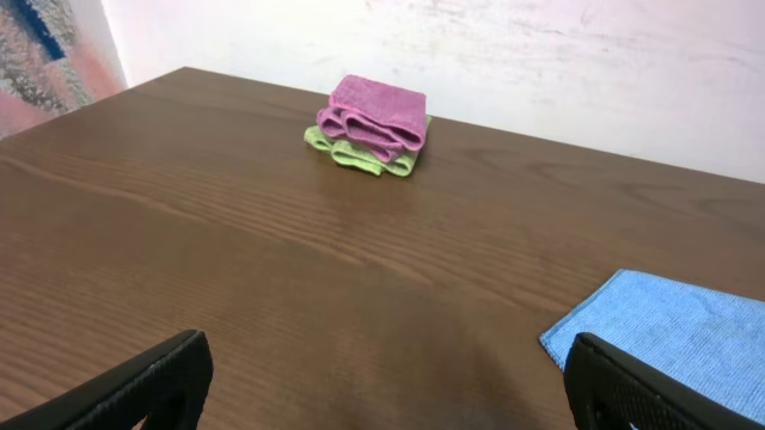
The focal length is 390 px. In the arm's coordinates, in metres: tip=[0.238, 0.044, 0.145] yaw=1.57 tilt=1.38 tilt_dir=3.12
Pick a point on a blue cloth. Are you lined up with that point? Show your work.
Blue cloth: at (689, 327)
Going straight down, the gripper lands: below the image
Error right in the image ≈ 0.264 m
Error up in the image ≈ 0.139 m
Image right, in the arm's axes = (cos(yaw), sin(yaw)) = (cos(1.57), sin(1.57)) = (0.001, 1.000)
Image up, in the arm's axes = (-sin(yaw), cos(yaw)) = (-1.000, 0.001)
Move = error right × image right + error up × image up = 0.264 × (0.001, 1.000) + 0.139 × (-1.000, 0.001) = (-0.139, 0.264) m
New position = tip + move = (0.238, 0.044) + (-0.139, 0.264) = (0.099, 0.308) m
Distance to move = √((-0.139)² + 0.264²) = 0.298 m
Lined up (within 0.02 m)? 0.298 ≥ 0.02, so no
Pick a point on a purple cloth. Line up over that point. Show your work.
Purple cloth: at (375, 115)
Going straight down, the gripper lands: below the image
Error right in the image ≈ -0.002 m
Error up in the image ≈ 0.350 m
Image right, in the arm's axes = (cos(yaw), sin(yaw)) = (cos(1.57), sin(1.57)) = (0.001, 1.000)
Image up, in the arm's axes = (-sin(yaw), cos(yaw)) = (-1.000, 0.001)
Move = error right × image right + error up × image up = -0.002 × (0.001, 1.000) + 0.350 × (-1.000, 0.001) = (-0.350, -0.002) m
New position = tip + move = (0.238, 0.044) + (-0.350, -0.002) = (-0.112, 0.042) m
Distance to move = √((-0.350)² + (-0.002)²) = 0.350 m
Already lined up (within 0.02 m)? 0.350 ≥ 0.02, so no
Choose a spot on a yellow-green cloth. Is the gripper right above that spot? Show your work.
Yellow-green cloth: at (349, 154)
Going straight down, the gripper lands: below the image
Error right in the image ≈ -0.028 m
Error up in the image ≈ 0.338 m
Image right, in the arm's axes = (cos(yaw), sin(yaw)) = (cos(1.57), sin(1.57)) = (0.001, 1.000)
Image up, in the arm's axes = (-sin(yaw), cos(yaw)) = (-1.000, 0.001)
Move = error right × image right + error up × image up = -0.028 × (0.001, 1.000) + 0.338 × (-1.000, 0.001) = (-0.338, -0.028) m
New position = tip + move = (0.238, 0.044) + (-0.338, -0.028) = (-0.100, 0.016) m
Distance to move = √((-0.338)² + (-0.028)²) = 0.339 m
Lined up (within 0.02 m)? 0.339 ≥ 0.02, so no
